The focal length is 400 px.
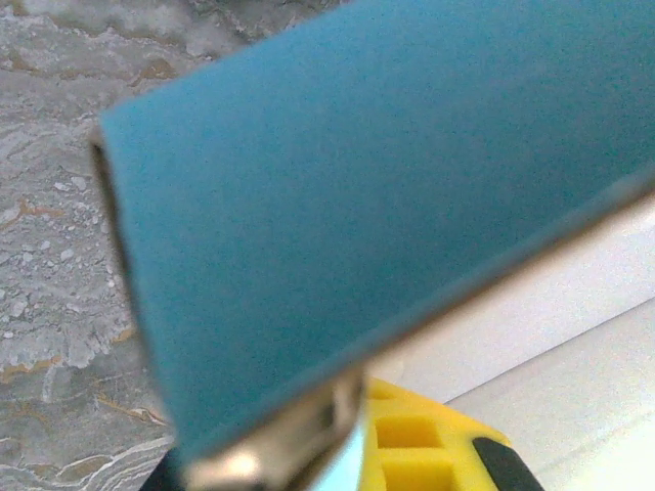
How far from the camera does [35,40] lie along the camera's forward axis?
0.440 feet

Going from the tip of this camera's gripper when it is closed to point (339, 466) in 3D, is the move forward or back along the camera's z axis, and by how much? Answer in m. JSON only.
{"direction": "back", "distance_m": 0.036}

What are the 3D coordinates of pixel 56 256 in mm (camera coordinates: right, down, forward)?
(-91, 3, 131)

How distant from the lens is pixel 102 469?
12.8 centimetres

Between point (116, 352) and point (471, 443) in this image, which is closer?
point (471, 443)

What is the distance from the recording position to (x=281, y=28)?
0.138 m

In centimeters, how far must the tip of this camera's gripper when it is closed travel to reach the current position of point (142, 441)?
7.8

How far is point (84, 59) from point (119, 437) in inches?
4.97

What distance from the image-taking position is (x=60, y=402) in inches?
5.06

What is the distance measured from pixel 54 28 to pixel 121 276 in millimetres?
88

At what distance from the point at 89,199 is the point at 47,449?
82mm

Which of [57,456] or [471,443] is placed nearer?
[471,443]

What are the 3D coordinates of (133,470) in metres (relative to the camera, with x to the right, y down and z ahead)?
(-0.064, 0.072, 0.128)

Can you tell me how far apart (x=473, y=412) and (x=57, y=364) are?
139 mm

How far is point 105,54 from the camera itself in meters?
0.135

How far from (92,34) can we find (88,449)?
0.138 m

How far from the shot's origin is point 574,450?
139 millimetres

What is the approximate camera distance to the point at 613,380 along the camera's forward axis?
0.142m

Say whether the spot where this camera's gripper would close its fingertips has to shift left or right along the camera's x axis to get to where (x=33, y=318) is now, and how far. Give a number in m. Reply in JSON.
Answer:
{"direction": "left", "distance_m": 0.099}

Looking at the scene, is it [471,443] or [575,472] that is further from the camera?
[575,472]

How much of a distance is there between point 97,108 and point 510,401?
17.3cm

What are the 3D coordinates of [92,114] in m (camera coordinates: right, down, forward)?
(-0.081, -0.044, 0.134)

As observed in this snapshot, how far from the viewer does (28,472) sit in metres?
0.127

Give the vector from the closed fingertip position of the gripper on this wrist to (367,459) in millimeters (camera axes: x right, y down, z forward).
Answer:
(4, -4, -36)

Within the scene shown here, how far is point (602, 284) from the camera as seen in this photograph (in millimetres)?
144
